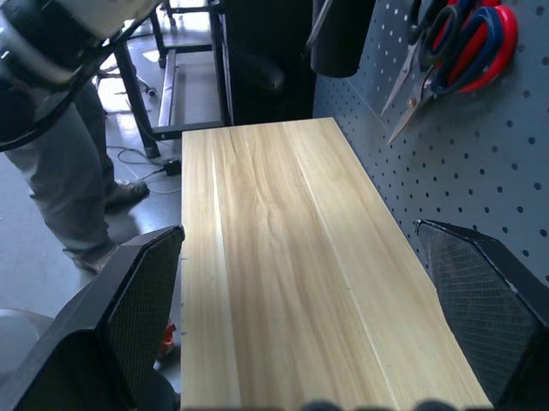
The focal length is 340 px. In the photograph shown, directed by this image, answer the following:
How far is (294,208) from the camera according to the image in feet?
1.576

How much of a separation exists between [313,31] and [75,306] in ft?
1.324

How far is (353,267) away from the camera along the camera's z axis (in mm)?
406

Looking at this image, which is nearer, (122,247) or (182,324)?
(122,247)

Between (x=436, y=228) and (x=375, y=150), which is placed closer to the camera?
(x=436, y=228)

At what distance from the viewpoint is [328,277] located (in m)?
0.396

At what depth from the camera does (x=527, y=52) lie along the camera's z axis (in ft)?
0.772

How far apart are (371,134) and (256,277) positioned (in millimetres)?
276

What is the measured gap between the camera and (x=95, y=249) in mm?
1102

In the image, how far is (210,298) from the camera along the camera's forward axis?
377mm

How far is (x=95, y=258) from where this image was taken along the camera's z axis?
1128 mm

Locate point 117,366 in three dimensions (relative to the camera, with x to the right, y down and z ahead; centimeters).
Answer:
(-2.9, 3.0, 6.3)

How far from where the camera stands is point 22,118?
0.856 feet

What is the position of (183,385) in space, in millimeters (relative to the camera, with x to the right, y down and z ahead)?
(-81, 168, 313)

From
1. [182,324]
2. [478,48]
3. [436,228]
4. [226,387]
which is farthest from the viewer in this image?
[182,324]

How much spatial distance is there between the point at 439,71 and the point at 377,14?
19.3 cm

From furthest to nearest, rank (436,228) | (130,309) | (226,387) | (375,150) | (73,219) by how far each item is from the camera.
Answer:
1. (73,219)
2. (375,150)
3. (226,387)
4. (436,228)
5. (130,309)

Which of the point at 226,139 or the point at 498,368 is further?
the point at 226,139

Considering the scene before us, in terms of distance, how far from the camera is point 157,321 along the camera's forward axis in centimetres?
8.1

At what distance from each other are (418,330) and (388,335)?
3.3cm

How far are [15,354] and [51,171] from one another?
0.690 m

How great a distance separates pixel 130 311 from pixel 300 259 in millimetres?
356

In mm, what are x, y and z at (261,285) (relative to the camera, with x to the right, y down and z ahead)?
(-10, 91, 389)
